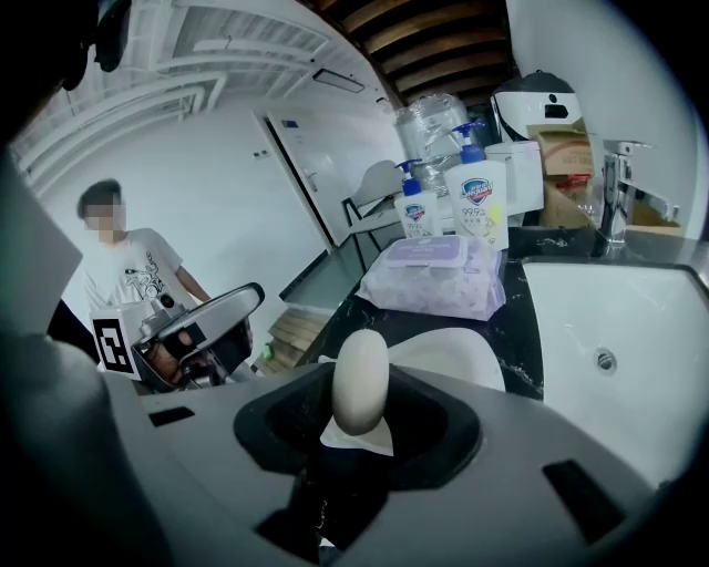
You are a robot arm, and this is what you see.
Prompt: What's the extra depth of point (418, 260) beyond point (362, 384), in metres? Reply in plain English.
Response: From the camera, point (418, 260) is more distant than point (362, 384) by 0.101 metres.

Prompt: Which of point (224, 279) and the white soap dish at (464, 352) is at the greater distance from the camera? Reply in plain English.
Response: Ranking point (224, 279) and the white soap dish at (464, 352) by depth, the farther comes out as point (224, 279).

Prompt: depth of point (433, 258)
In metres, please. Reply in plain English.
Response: The camera sees point (433, 258) at a depth of 0.170 metres.

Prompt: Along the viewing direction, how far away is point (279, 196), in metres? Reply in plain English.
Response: The depth of point (279, 196) is 1.683 metres.

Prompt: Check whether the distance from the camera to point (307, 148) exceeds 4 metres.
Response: No

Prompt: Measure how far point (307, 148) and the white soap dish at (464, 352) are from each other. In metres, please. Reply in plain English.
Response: A straight line from point (307, 148) to the white soap dish at (464, 352) would be 2.557 metres long.

